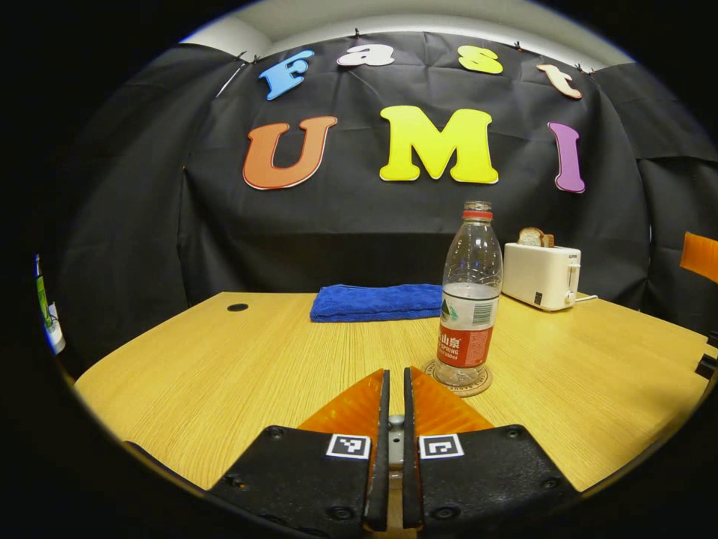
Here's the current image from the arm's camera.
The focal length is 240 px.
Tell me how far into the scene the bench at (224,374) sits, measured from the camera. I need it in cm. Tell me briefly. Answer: Looks like 24.7 cm.
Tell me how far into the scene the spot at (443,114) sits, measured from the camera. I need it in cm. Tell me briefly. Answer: Looks like 55.7 cm.
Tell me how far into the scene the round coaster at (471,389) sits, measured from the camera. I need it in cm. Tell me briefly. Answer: Looks like 20.7 cm.
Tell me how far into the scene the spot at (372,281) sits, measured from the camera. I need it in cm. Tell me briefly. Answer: Looks like 64.0 cm.
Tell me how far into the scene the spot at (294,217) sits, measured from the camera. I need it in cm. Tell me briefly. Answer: Looks like 63.5 cm.
